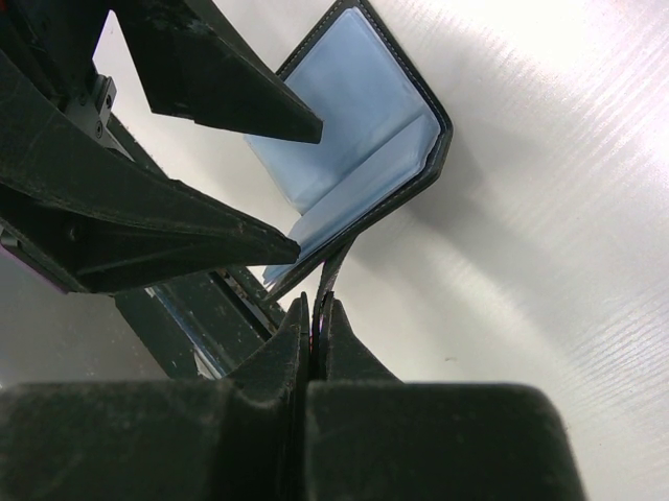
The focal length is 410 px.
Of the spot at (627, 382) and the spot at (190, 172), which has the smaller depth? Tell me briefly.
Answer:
It's the spot at (627, 382).
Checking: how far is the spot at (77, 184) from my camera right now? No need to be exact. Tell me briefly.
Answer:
Roughly 9 cm from the viewpoint.
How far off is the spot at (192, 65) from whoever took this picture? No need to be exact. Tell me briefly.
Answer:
I'd estimate 16 cm.
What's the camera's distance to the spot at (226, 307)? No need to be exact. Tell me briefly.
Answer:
Maybe 31 cm.
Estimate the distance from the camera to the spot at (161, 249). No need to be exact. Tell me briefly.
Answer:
I'd estimate 14 cm.
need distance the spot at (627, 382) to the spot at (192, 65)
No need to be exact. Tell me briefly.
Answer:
Straight line: 23 cm.
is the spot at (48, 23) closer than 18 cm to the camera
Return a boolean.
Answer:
true
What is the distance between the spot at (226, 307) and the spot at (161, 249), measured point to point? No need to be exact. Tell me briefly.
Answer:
About 18 cm.
